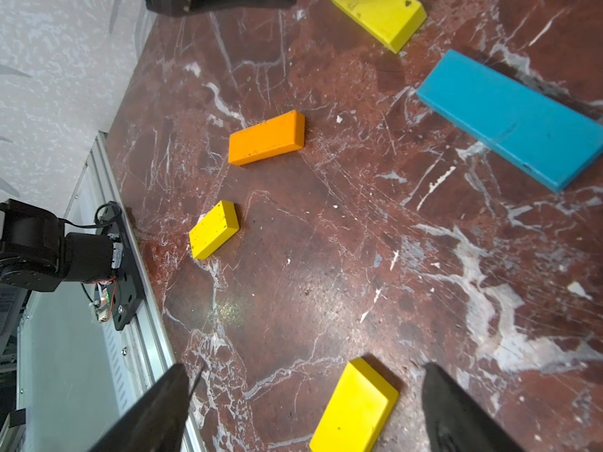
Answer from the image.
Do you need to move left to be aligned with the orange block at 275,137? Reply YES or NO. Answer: YES
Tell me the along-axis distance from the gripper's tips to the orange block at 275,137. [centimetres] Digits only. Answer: 19.7
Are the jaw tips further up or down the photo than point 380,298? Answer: down
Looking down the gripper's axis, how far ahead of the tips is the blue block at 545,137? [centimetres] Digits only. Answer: 7.8
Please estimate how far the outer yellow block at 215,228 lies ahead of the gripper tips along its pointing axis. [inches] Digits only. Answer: 7.5
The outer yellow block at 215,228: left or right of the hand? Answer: left
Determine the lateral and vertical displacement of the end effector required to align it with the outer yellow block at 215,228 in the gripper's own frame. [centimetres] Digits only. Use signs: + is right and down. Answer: (-8.6, 6.2)
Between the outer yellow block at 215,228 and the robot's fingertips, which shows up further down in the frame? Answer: the robot's fingertips
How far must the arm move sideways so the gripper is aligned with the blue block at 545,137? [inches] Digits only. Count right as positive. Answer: 4.5
